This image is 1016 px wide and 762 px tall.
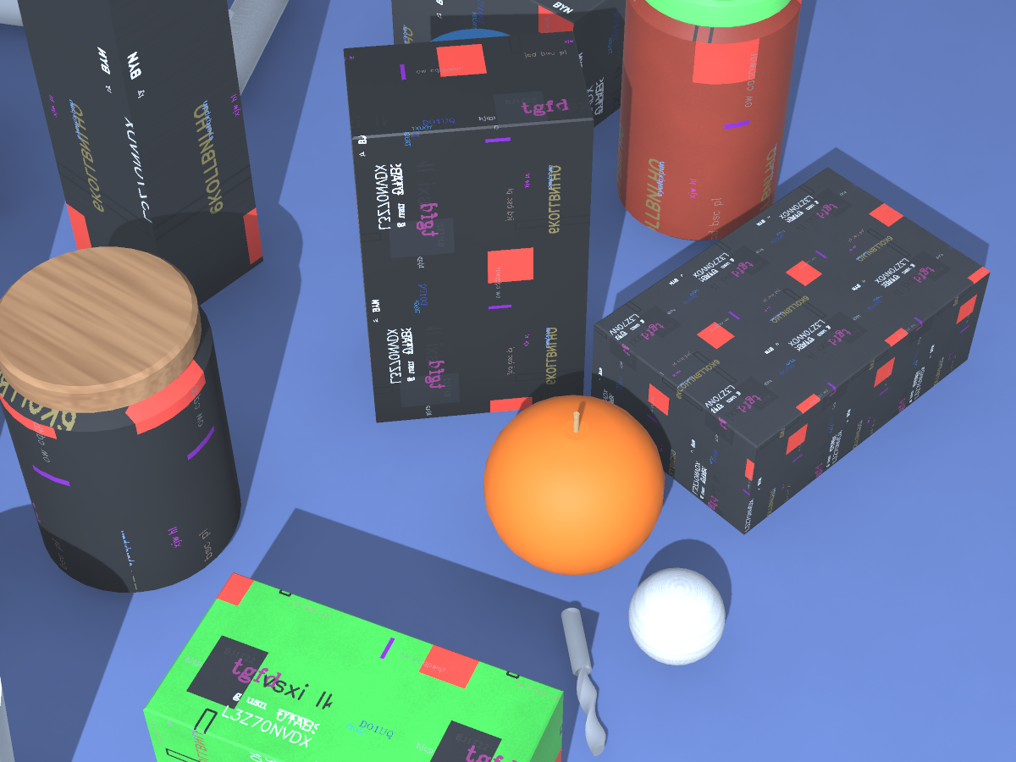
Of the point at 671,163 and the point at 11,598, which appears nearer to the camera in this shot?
the point at 11,598

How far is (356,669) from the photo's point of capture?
0.68 metres

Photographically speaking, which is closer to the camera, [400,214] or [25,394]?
[25,394]

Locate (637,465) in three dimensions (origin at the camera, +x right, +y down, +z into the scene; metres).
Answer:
(0.054, 0.035, 0.765)

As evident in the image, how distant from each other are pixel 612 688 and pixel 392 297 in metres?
0.19

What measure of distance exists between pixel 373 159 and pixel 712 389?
17.6 cm

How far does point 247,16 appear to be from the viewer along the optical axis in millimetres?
1031

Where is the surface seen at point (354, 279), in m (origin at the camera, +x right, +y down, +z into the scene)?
(-0.077, -0.051, 0.927)

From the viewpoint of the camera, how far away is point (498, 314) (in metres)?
0.82

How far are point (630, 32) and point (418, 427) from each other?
0.21 meters

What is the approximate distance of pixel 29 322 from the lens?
2.379 ft

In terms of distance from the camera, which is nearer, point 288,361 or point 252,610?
point 252,610

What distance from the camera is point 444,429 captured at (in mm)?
860

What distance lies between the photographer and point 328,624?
27.41 inches

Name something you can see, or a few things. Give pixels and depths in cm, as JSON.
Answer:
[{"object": "box", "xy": [787, 344], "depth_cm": 81.3}, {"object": "jar", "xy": [118, 418], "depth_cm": 71.4}]

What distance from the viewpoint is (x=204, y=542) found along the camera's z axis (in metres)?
0.79

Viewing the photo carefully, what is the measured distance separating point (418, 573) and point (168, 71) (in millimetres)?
245

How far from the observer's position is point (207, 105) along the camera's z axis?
2.767 feet
